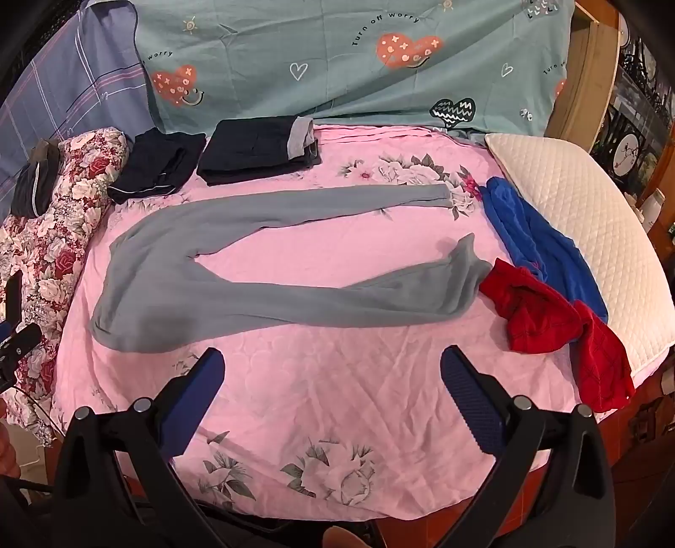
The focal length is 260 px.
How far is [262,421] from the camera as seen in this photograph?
263 mm

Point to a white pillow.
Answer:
(590, 219)

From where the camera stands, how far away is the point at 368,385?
0.287 meters

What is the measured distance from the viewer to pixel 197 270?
38.7 cm

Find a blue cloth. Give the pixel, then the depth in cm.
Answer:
(536,241), 40.9 cm

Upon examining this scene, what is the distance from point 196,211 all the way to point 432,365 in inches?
19.62

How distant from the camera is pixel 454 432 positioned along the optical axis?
0.239 m

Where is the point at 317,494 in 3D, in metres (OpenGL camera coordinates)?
(-0.017, -0.234, -0.204)

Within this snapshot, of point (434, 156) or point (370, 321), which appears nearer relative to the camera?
point (370, 321)

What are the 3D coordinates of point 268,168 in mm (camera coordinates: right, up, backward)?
(-132, 218, -486)

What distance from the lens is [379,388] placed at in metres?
0.284

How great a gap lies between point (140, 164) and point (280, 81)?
16.59 inches

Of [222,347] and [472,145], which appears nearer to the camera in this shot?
[222,347]

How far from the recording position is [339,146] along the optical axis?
21.82 inches

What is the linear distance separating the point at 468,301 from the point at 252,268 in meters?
0.328

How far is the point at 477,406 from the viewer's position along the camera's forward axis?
7.2 cm

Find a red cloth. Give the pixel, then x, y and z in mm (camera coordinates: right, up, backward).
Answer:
(544, 319), at (309, -65, -284)

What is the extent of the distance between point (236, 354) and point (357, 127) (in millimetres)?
573

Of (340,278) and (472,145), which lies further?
(472,145)

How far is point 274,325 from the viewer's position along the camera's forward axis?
0.336 m
